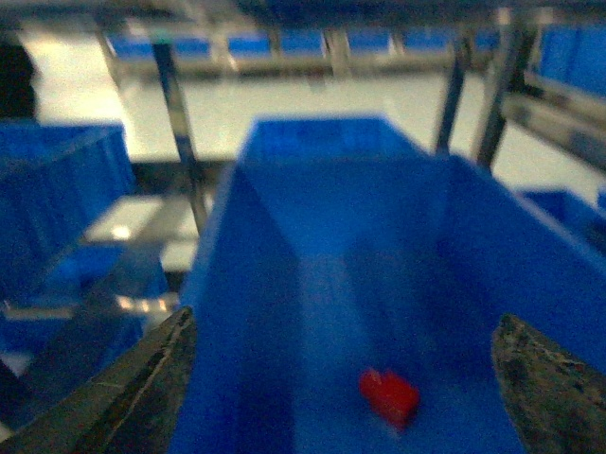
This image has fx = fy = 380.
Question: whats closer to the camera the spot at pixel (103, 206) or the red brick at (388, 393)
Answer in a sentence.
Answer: Comparing how far the spot at pixel (103, 206) and the red brick at (388, 393) are from the camera, the nearer is the red brick at (388, 393).

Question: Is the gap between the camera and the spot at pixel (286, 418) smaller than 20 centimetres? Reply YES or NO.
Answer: NO.

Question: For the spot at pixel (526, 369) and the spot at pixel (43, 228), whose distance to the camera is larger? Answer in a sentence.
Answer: Of the two, the spot at pixel (526, 369) and the spot at pixel (43, 228), the farther is the spot at pixel (43, 228).

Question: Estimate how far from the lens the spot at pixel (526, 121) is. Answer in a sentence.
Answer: The spot at pixel (526, 121) appears at a camera distance of 78.5 centimetres.

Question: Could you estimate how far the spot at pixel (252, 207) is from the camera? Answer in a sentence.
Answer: The camera is separated from the spot at pixel (252, 207) by 56.8 centimetres.

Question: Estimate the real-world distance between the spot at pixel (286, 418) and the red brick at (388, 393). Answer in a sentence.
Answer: The straight-line distance between the spot at pixel (286, 418) and the red brick at (388, 393) is 10.8 centimetres.

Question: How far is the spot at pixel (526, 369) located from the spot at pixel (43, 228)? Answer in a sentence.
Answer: A string stretched from the spot at pixel (526, 369) to the spot at pixel (43, 228) would measure 71.1 centimetres.

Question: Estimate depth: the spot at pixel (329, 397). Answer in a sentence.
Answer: The camera's distance to the spot at pixel (329, 397) comes out to 40.8 centimetres.

